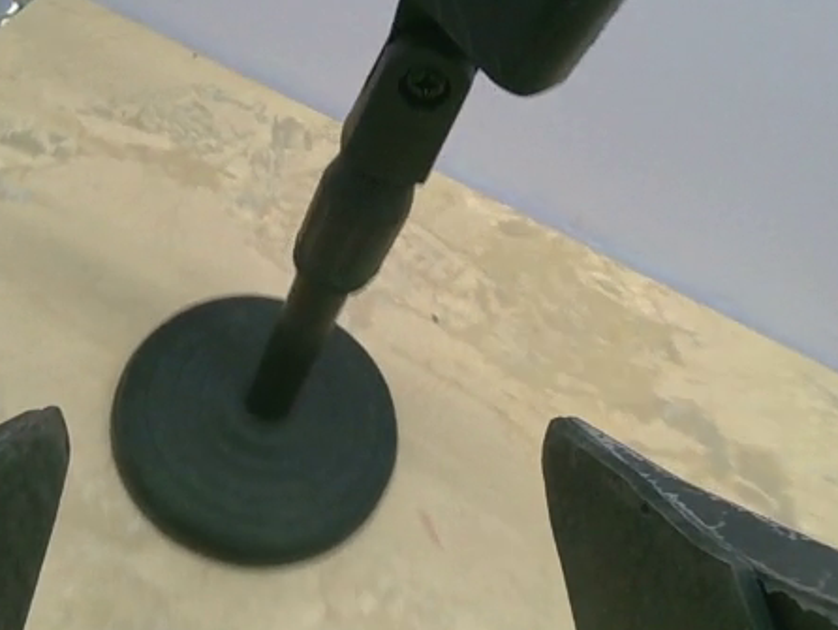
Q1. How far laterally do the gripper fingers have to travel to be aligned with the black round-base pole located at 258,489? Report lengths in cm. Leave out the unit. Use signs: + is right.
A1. -2.3

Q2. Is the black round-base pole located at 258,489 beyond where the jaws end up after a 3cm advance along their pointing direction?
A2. Yes

